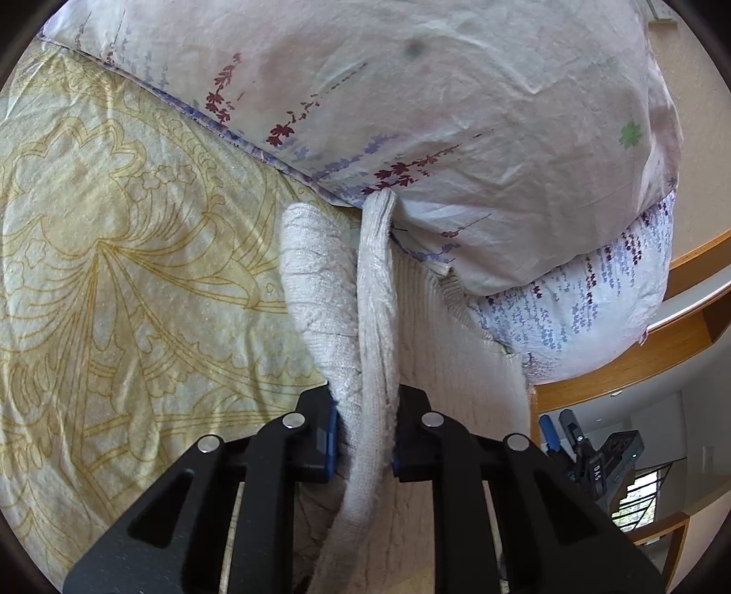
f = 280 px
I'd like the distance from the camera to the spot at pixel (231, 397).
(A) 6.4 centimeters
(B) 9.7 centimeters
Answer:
(B) 9.7 centimeters
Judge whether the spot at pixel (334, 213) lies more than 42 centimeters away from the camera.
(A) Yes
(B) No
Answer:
(B) No
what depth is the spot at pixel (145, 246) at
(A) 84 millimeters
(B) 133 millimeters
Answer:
(A) 84 millimeters
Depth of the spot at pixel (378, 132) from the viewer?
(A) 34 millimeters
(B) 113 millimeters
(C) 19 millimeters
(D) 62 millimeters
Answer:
(B) 113 millimeters
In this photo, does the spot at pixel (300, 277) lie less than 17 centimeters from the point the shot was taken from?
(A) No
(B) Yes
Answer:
(B) Yes
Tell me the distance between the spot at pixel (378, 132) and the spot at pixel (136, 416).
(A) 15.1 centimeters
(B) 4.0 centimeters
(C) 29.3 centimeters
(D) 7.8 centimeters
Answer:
(A) 15.1 centimeters
